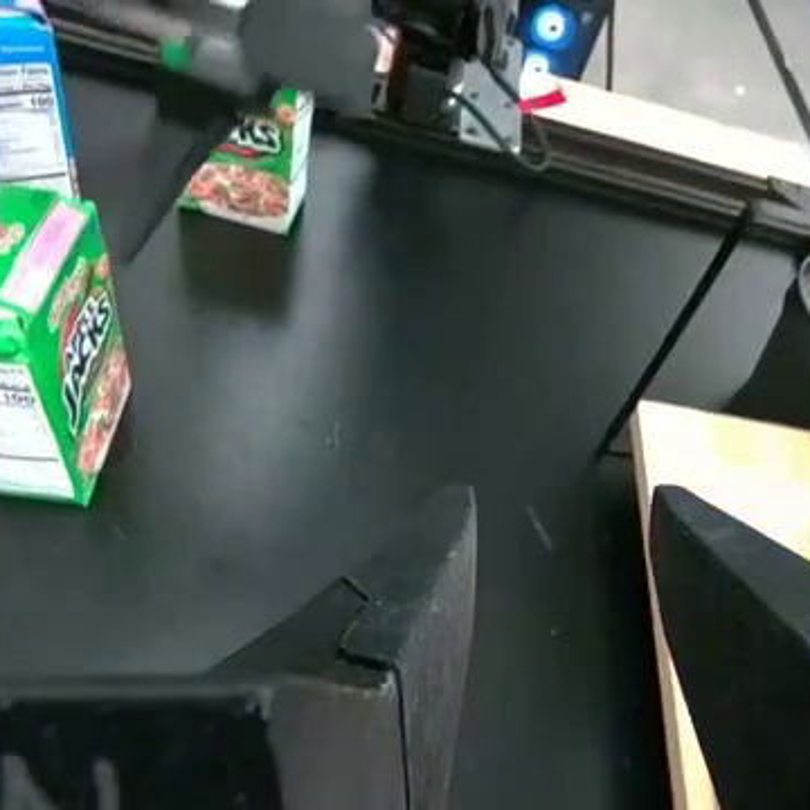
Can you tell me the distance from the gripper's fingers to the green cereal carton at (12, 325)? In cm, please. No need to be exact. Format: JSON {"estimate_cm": 23}
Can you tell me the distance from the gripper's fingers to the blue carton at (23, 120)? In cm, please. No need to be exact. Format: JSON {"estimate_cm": 42}
